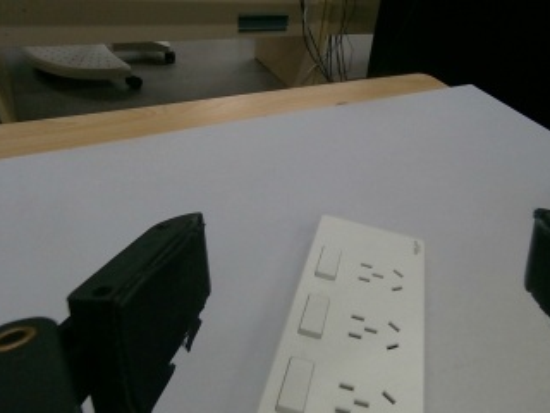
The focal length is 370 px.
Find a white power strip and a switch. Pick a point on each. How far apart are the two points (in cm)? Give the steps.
White power strip: at (349, 357), depth ≈ 21.4 cm
Switch: at (317, 303), depth ≈ 23.5 cm
Gap across the image ≈ 3.2 cm
Depth gap = 23.5 - 21.4 = 2.1 cm
Straight-line distance = √(gap across the image² + depth gap²) = √(3.2² + 2.1²) = 3.8 cm
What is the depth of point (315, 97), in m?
0.549
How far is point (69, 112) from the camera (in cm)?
143.9
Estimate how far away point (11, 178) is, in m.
0.306
